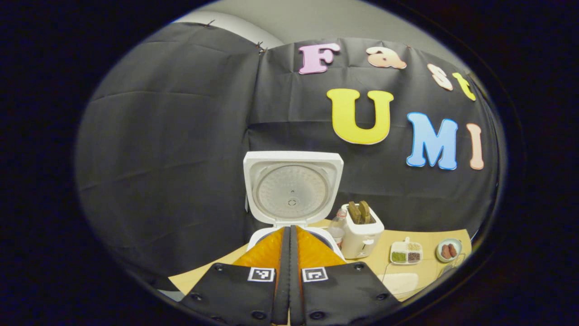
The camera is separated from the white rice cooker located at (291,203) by 41.3 cm.
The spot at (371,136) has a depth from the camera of 64.1 cm.
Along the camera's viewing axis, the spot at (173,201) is 54.7 cm out.
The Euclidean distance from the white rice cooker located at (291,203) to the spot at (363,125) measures 57.5 cm.
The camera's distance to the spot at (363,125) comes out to 65.4 cm.
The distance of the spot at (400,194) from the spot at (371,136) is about 38.9 cm.
